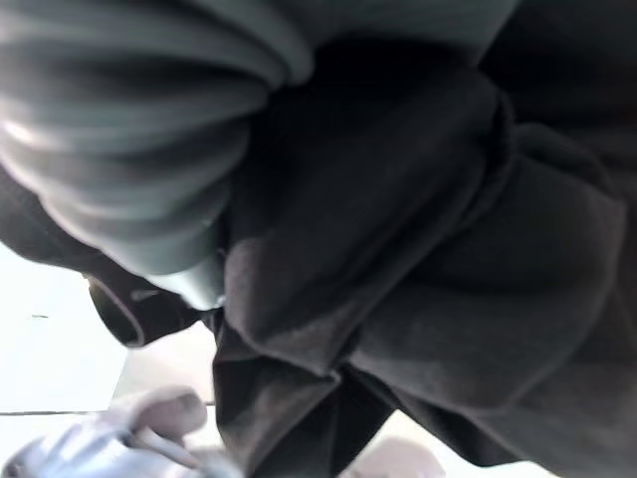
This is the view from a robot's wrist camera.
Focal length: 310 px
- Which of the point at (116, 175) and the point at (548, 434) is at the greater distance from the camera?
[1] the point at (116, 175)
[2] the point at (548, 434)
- 2
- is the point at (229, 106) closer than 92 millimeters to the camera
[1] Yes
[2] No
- 1
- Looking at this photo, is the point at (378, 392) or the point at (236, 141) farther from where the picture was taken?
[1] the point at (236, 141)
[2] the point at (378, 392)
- 2
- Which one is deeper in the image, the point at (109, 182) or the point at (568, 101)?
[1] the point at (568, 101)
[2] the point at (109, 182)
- 1
